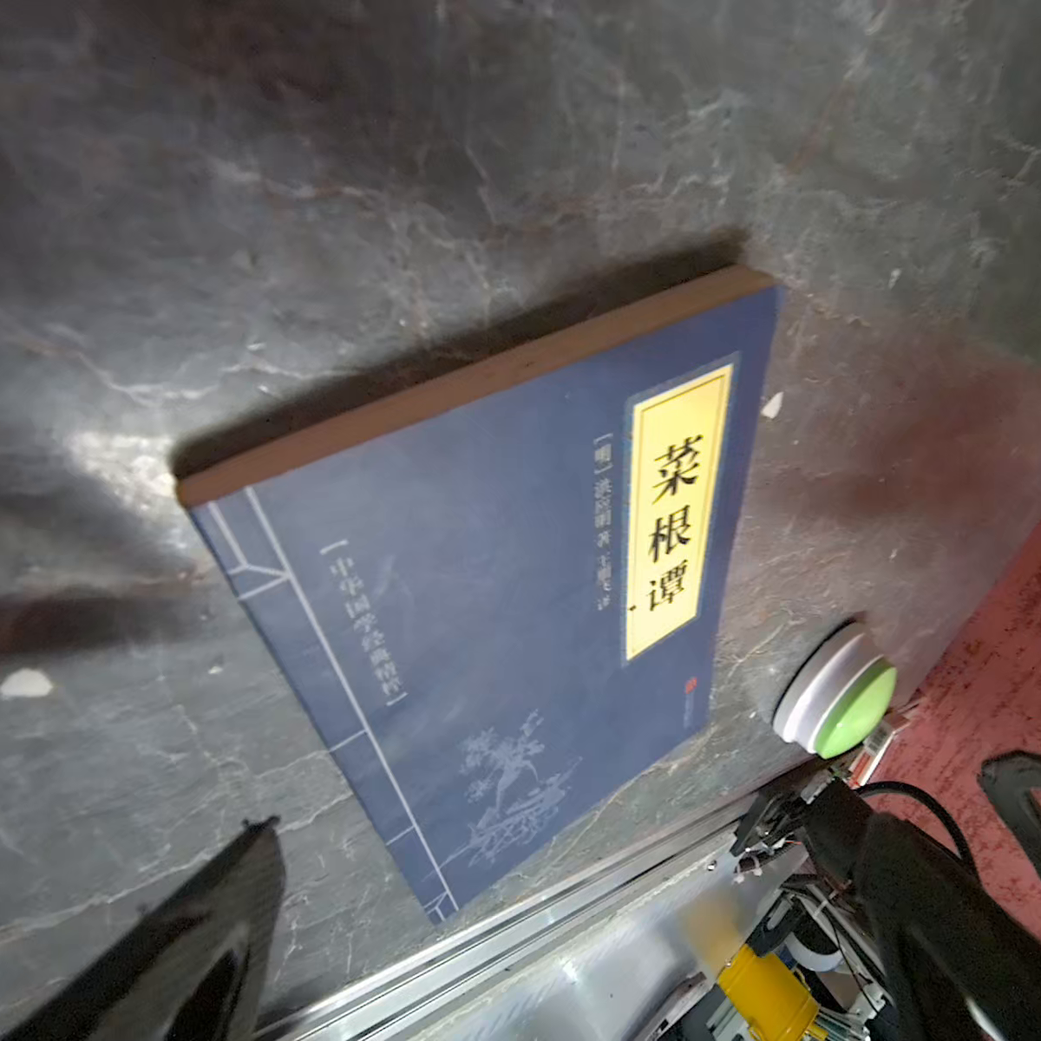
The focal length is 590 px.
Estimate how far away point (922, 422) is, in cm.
27.7
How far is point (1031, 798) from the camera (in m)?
0.202
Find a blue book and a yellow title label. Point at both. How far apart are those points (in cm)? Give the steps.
Blue book: pixel (471, 547), depth ≈ 12.8 cm
Yellow title label: pixel (679, 417), depth ≈ 14.6 cm
Offset in the image plane ≈ 5.7 cm
Depth offset = 14.6 - 12.8 = 1.8 cm
Distance = √(offset in the image plane² + depth offset²) = √(5.7² + 1.8²) = 6.0 cm
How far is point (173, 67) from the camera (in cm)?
7.1
